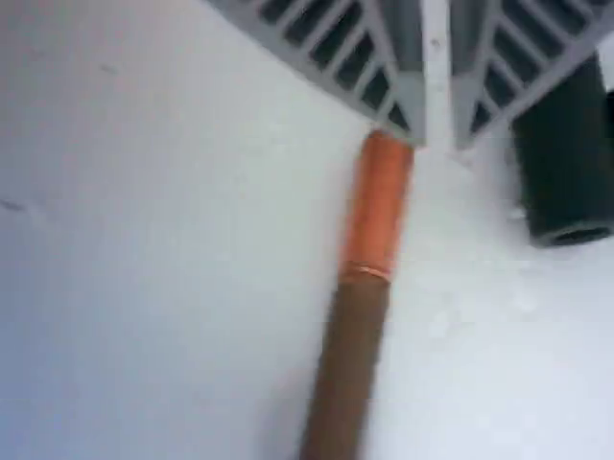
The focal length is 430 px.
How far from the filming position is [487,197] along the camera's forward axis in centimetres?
14.4

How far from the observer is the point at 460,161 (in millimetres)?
143

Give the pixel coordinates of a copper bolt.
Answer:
(369, 249)

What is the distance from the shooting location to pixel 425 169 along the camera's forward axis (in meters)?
0.15

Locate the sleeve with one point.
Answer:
(566, 163)
